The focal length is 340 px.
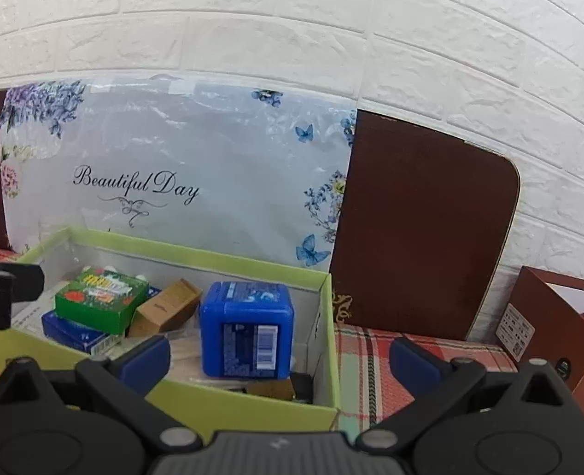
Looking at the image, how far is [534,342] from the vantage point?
0.32 m

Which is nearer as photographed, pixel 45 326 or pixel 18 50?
pixel 45 326

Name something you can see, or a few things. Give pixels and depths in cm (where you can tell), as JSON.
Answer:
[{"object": "blue cube", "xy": [247, 330], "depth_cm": 20.1}, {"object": "brown box", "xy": [576, 339]}]

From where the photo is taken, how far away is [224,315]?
7.78 inches

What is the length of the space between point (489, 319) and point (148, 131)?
50.6cm

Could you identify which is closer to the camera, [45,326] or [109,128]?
[45,326]

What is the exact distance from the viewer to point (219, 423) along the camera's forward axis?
18.0cm

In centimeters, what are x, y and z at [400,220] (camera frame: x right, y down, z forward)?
(11.8, -1.9, 36.3)

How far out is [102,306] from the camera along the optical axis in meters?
0.22

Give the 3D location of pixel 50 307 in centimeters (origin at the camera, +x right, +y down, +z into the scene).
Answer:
(-22.3, 6.2, 25.5)

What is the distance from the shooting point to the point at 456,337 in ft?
1.33

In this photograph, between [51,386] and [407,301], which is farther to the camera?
[407,301]

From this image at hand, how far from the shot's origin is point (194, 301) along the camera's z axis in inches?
11.47

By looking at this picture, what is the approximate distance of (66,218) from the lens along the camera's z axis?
0.39 metres

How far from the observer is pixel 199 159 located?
1.159 ft

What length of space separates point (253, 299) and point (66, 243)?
236mm

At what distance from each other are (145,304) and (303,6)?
13.36 inches

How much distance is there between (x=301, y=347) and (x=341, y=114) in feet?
0.79
